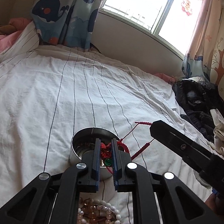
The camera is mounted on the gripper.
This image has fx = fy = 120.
Query: Give me the depth of the white bedsheet located at (26,111). Use cm. Number only.
Result: 21.8
Query: Any idea how far the spot at (161,99) is from the round steel tin located at (83,139) in cm? Number only.
Result: 62.4
Query: What's the 3D distance the white bedsheet located at (26,111) to the spot at (10,95) in cm? Number only.
Result: 8.9
Query: Give me the range from the camera to the spot at (10,95). Use cm. Number only.
Result: 23.4
Query: Please tell me whether the round steel tin located at (83,139) or the spot at (161,99) is farther from the camera.
Result: spot at (161,99)
Query: Need depth of the spot at (185,173) from the camera. Use cm. Number only.
Result: 26.6
Query: am i right that the spot at (83,10) is further from camera than the spot at (160,138)
Result: Yes
